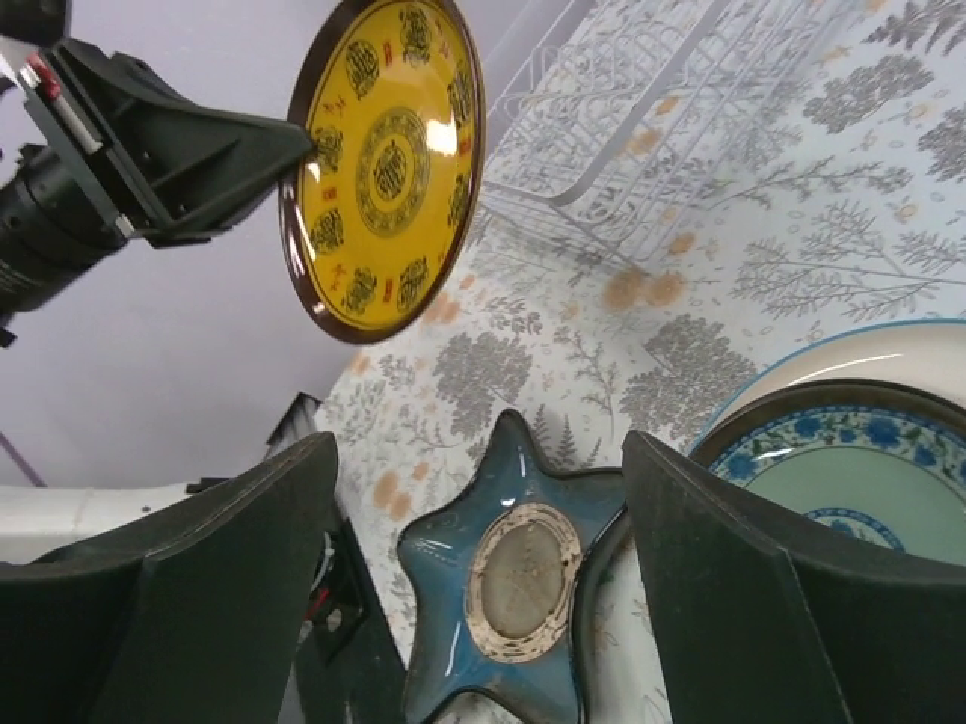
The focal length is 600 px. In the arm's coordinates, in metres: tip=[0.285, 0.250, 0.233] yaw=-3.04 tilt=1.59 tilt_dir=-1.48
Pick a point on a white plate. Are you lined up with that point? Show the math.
White plate: pixel (921, 355)
Where the gripper would land, going straight down: (827, 636)
Error right in the picture ~ 0.088 m
Error up in the picture ~ 0.096 m
Picture right, in the arm's axes = (cos(yaw), sin(yaw)) = (cos(-3.04), sin(-3.04)) = (-0.995, -0.101)
Picture up, in the arm's axes = (-sin(yaw), cos(yaw)) = (0.101, -0.995)
Move = error right * picture right + error up * picture up = 0.088 * (-0.995, -0.101) + 0.096 * (0.101, -0.995) = (-0.078, -0.104) m
New position = tip + move = (0.285, 0.250) + (-0.078, -0.104) = (0.207, 0.146) m
Distance to move = sqrt((-0.078)**2 + (-0.104)**2) = 0.130 m
Lined up (within 0.02 m)? 0.130 >= 0.02, so no
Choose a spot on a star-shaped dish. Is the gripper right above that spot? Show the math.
Star-shaped dish: pixel (504, 564)
Where the gripper would land, going straight down: (827, 636)
Error right in the picture ~ -0.187 m
Error up in the picture ~ 0.086 m
Picture right, in the arm's axes = (cos(yaw), sin(yaw)) = (cos(-3.04), sin(-3.04)) = (-0.995, -0.101)
Picture up, in the arm's axes = (-sin(yaw), cos(yaw)) = (0.101, -0.995)
Move = error right * picture right + error up * picture up = -0.187 * (-0.995, -0.101) + 0.086 * (0.101, -0.995) = (0.195, -0.067) m
New position = tip + move = (0.285, 0.250) + (0.195, -0.067) = (0.480, 0.183) m
Distance to move = sqrt(0.195**2 + (-0.067)**2) = 0.206 m
Lined up (within 0.02 m)? 0.206 >= 0.02, so no
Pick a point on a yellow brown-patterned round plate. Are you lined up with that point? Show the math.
Yellow brown-patterned round plate: pixel (378, 210)
Where the gripper would land, going straight down: (827, 636)
Error right in the picture ~ -0.054 m
Error up in the picture ~ 0.145 m
Picture right, in the arm's axes = (cos(yaw), sin(yaw)) = (cos(-3.04), sin(-3.04)) = (-0.995, -0.101)
Picture up, in the arm's axes = (-sin(yaw), cos(yaw)) = (0.101, -0.995)
Move = error right * picture right + error up * picture up = -0.054 * (-0.995, -0.101) + 0.145 * (0.101, -0.995) = (0.068, -0.139) m
New position = tip + move = (0.285, 0.250) + (0.068, -0.139) = (0.353, 0.111) m
Distance to move = sqrt(0.068**2 + (-0.139)**2) = 0.155 m
Lined up (within 0.02 m)? 0.155 >= 0.02, so no
